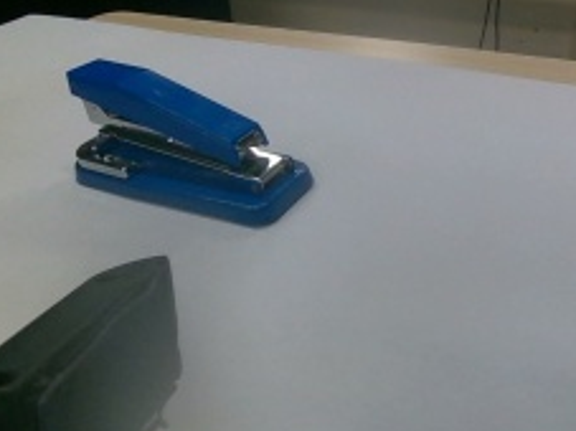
> Quick one: depth of the spot at pixel (386,188)? Use cm. Use a full sentence.
The range from the camera to the spot at pixel (386,188) is 28.2 cm.
> I want to know how far the spot at pixel (295,120) is from the camera. Use cm. Use a full sentence.
The estimated depth of the spot at pixel (295,120) from the camera is 36.1 cm.
> Can you tell me whether the stapler seen at (186,143) or the spot at pixel (556,3) is closer to the camera? Use a full sentence.
Comparing the stapler seen at (186,143) and the spot at pixel (556,3), the smaller distance from the camera belongs to the stapler seen at (186,143).
> Please determine how far apart the stapler seen at (186,143) and the spot at pixel (295,120) are. Use cm. Use a full sentence.
Going straight from the stapler seen at (186,143) to the spot at pixel (295,120) covers 9.6 cm.
> What's the distance from my viewpoint to the spot at pixel (161,150)? Use cm. Use a full sentence.
The spot at pixel (161,150) has a depth from the camera of 30.0 cm.
